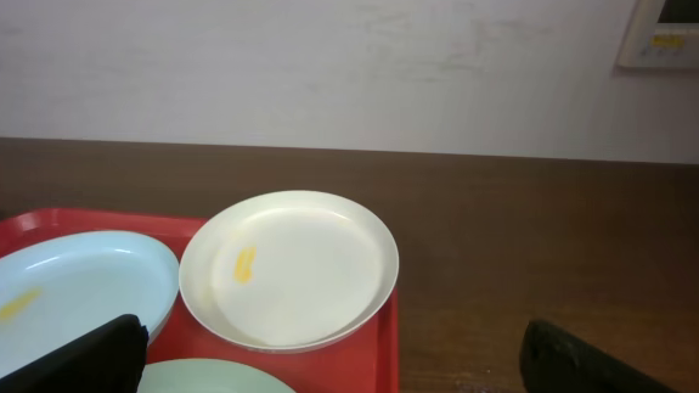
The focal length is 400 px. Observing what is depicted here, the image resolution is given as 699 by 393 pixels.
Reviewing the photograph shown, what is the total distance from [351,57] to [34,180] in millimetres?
470

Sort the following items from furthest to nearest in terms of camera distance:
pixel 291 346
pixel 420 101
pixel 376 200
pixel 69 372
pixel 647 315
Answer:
pixel 420 101
pixel 376 200
pixel 647 315
pixel 291 346
pixel 69 372

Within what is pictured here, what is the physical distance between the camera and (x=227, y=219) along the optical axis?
1.269 feet

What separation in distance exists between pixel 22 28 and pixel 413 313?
69.8 centimetres

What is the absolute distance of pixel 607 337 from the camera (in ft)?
1.090

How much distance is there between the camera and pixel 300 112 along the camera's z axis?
61.5 centimetres

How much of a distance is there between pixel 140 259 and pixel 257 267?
11.3cm

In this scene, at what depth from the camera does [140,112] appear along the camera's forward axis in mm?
626

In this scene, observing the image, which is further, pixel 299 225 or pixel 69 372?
pixel 299 225

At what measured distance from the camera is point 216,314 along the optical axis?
0.316m

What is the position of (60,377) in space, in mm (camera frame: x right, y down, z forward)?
(-49, 31, 65)

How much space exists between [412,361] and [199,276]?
0.191 m

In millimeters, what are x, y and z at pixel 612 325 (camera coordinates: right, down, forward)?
(222, 109, 344)

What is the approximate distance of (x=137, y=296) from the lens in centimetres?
33.3

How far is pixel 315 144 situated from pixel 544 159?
14.27 inches

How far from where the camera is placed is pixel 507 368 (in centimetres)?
30.5

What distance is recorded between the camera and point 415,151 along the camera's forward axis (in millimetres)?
640

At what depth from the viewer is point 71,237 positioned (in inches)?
14.46

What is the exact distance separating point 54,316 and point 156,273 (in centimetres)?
8.3

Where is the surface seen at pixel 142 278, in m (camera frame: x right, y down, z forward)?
(-0.189, 0.074, 0.351)

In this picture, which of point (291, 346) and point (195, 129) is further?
point (195, 129)

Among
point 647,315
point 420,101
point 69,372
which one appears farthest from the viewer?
point 420,101

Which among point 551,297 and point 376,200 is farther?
point 376,200
